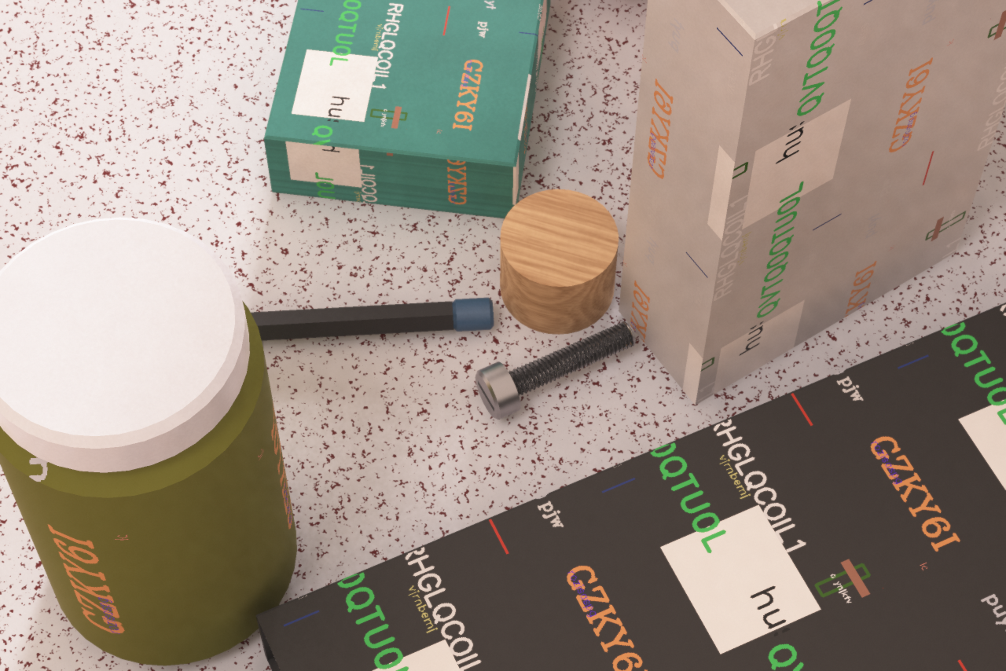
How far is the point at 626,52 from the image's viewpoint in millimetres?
669

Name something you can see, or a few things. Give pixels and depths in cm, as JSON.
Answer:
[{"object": "jar", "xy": [143, 439], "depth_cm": 45.7}]

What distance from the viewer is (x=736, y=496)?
1.818 ft

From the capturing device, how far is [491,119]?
2.029 ft

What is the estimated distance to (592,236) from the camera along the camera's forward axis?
600 mm

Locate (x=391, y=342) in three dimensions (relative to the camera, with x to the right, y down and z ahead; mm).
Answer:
(-33, 2, 611)

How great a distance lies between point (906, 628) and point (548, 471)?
11.1 cm

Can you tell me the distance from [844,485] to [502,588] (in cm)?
9.6

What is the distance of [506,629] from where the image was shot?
53.4cm

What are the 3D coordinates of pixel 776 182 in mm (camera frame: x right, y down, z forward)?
(68, -38, 521)

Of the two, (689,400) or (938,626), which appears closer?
(938,626)

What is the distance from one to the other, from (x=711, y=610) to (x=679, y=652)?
0.014 metres

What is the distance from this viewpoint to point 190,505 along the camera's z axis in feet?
1.584

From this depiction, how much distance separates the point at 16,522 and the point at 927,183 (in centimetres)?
26.8

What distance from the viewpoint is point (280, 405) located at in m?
0.599

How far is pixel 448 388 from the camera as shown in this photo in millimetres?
603

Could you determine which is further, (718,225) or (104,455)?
(718,225)

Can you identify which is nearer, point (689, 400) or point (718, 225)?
point (718, 225)
